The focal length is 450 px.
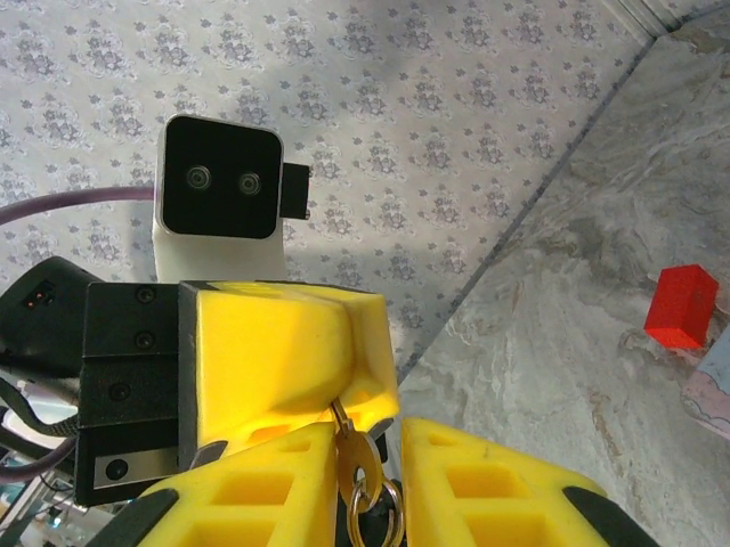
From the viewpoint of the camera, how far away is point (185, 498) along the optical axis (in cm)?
6.2

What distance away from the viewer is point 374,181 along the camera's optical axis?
667 mm

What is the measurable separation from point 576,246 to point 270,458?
20.85 inches

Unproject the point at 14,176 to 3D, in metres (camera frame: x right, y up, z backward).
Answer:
(-0.474, 0.130, -0.591)

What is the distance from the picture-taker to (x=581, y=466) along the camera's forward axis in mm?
361

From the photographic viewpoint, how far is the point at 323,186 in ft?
2.154

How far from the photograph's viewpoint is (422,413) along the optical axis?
600 mm

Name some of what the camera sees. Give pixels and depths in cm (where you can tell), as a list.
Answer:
- key (350,460): 9.1 cm
- small red block (681,305): 33.2 cm
- small wire ring (373,512)
- pale blue tin (712,393): 23.8 cm

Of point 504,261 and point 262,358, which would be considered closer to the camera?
point 262,358

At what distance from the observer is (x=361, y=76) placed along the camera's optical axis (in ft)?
2.064

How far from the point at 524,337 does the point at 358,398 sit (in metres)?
0.452

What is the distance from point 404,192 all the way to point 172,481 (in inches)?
24.98

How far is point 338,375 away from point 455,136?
632mm

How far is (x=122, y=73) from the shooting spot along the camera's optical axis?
0.586 metres

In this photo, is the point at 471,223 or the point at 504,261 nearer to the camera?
the point at 504,261

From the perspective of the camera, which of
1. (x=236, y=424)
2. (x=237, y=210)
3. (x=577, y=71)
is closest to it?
(x=236, y=424)

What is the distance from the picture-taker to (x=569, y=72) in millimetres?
671

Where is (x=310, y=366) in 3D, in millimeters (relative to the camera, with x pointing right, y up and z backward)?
(-12, -20, -95)
